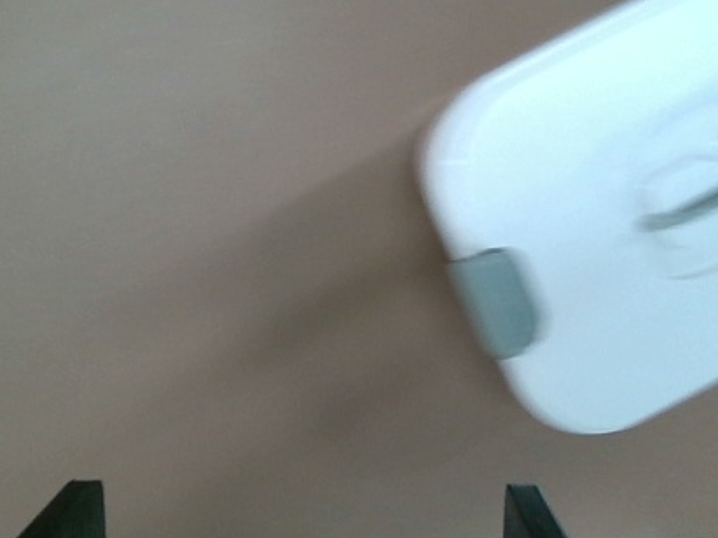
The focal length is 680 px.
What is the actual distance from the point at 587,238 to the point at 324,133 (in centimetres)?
20.6

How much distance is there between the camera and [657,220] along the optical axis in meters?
0.405

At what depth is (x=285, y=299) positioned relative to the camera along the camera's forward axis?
0.523 meters

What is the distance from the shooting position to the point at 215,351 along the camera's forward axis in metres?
0.523

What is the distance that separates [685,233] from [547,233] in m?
0.089

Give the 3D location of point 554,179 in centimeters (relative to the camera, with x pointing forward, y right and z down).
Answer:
(38.9, 11.2, -5.2)

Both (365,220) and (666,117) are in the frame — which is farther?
(365,220)

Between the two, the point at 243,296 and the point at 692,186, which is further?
the point at 243,296

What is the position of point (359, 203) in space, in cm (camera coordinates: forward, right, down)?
(51.6, 0.0, -5.0)

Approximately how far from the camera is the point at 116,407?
1.703 ft

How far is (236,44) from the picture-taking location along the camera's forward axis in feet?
1.558

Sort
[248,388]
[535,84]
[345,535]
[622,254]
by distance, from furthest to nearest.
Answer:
[345,535] → [248,388] → [622,254] → [535,84]

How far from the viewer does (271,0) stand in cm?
47.2

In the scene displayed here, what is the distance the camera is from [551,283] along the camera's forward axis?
404mm

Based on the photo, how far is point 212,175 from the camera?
493 millimetres

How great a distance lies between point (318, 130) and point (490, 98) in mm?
163

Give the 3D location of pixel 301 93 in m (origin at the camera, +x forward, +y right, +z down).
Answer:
(0.490, -0.042, -0.128)

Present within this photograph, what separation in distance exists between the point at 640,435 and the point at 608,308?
24.8 cm

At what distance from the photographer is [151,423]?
0.526m

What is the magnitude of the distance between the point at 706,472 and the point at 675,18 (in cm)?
43.8

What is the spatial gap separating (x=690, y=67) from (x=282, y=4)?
27.1 centimetres

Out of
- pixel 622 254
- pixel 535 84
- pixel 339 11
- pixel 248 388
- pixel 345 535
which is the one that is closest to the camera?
pixel 535 84

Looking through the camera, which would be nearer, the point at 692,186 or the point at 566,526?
the point at 692,186
